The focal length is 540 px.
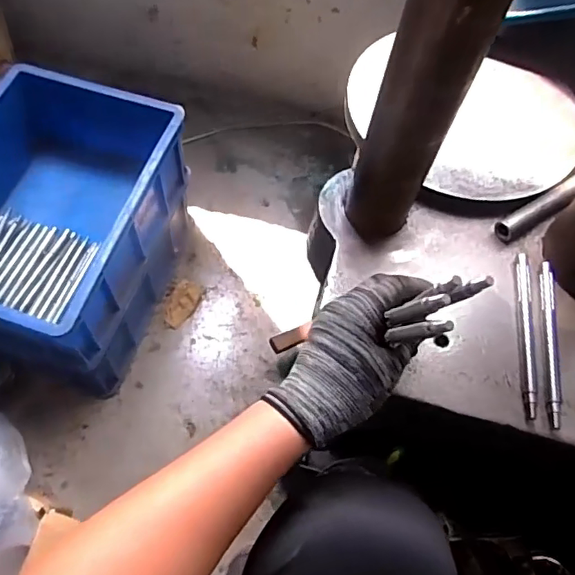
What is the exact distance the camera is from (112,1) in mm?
1078

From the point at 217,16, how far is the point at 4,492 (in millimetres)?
913

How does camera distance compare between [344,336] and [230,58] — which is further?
[230,58]

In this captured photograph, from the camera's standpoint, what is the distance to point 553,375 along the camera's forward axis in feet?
1.60

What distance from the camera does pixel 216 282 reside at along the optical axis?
1.00 meters

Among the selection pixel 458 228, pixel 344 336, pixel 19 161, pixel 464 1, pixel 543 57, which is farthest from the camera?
pixel 19 161

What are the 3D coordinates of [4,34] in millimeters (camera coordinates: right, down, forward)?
(-569, -508, 1063)

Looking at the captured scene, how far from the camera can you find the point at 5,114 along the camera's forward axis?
826 millimetres

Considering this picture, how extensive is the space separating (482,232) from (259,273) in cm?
52.3

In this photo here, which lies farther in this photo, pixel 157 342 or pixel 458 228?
pixel 157 342

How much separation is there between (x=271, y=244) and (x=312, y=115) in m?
0.32

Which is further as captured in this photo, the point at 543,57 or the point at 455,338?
the point at 543,57

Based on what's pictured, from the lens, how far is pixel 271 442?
39.3 centimetres

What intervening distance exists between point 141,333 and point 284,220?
0.38 m

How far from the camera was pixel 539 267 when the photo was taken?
54.4 cm

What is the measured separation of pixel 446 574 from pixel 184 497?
18.9cm

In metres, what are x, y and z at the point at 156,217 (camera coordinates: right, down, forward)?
(-0.209, -0.112, 0.848)

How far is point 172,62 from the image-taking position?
3.754 feet

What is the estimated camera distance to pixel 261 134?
1.16 meters

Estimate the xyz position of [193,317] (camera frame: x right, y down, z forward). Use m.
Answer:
(-0.170, 0.055, 0.967)

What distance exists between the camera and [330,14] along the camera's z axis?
1.01 meters

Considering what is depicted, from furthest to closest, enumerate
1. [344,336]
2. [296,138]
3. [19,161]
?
[296,138] → [19,161] → [344,336]

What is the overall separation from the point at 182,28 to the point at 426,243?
0.80 meters
